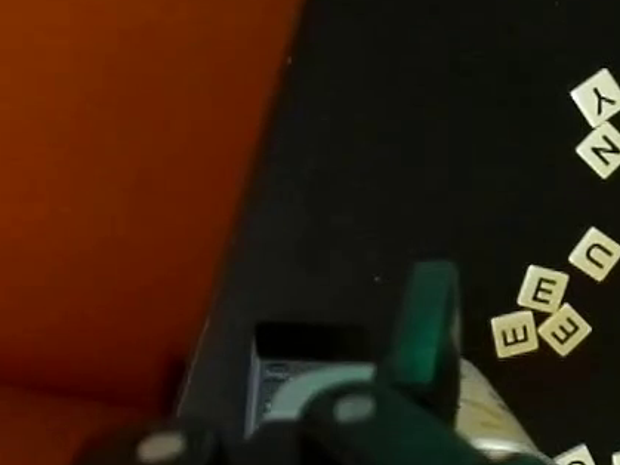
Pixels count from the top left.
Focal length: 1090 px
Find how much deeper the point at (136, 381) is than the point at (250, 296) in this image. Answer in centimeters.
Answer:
49.2 cm
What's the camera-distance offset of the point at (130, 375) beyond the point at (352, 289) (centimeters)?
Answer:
49.1 cm
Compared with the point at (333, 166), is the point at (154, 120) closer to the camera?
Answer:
Nope
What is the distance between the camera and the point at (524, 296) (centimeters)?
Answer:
47.6 cm
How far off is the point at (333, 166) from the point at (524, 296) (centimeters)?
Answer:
10.3 cm
